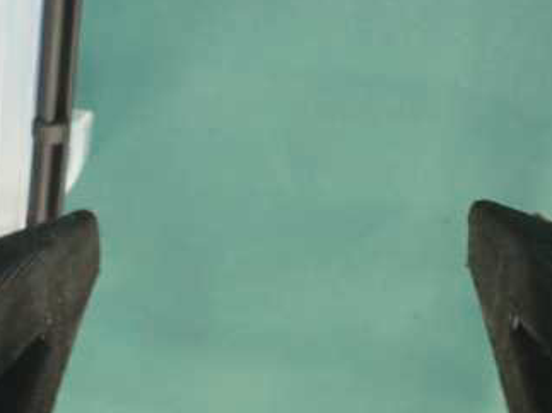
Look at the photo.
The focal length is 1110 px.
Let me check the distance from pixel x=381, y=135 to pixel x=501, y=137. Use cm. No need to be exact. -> ~4 cm
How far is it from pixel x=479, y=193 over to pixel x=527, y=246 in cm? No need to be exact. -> ~27 cm
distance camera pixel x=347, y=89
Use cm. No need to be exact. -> ~39 cm
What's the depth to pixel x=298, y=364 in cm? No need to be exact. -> ~43 cm
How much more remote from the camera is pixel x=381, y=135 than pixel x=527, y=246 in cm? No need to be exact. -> ~26 cm
